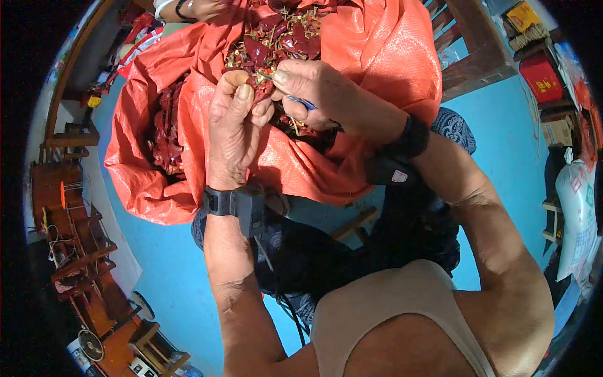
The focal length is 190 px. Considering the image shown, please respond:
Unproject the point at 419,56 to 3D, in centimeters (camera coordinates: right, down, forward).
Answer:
(12.1, -16.1, 16.1)

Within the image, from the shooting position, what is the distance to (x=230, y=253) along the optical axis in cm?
24.5

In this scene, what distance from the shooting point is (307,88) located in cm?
15.7

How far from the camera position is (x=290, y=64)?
0.532ft

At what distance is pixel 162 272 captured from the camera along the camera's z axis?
0.31m

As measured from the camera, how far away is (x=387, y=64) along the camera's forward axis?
0.603ft

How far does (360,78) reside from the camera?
20.7 centimetres

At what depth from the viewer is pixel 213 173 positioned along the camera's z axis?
208mm

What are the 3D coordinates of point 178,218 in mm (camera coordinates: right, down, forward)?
(-272, 51, 307)

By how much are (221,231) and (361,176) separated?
0.672 ft

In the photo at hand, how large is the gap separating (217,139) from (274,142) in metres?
0.11

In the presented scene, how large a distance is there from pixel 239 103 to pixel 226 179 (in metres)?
0.09

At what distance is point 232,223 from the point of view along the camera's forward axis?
24.3 cm

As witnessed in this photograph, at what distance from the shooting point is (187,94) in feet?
0.97

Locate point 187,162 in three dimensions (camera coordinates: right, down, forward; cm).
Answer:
(-24.3, -5.7, 30.0)

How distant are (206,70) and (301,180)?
28.5 centimetres
